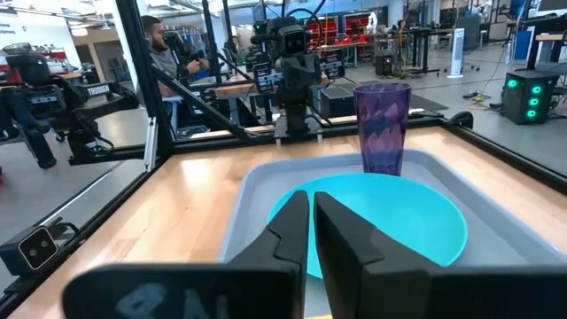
How far should you strafe to line up with the tray @ (502, 243) in millimetres?
=> The side-to-side move that centers the gripper on the tray @ (502, 243) is 248 mm right.
How far ahead, along the approach direction, is the tray @ (502, 243) from the gripper fingers in millimetres?
=> Measured along the approach axis, the fingertips are short of the tray @ (502, 243) by 186 mm.
To have my jaws aim straight at the tray @ (502, 243), which way in my camera view: up or down?
=> Per the wrist feed, pointing the jaws at the tray @ (502, 243) needs a move down.
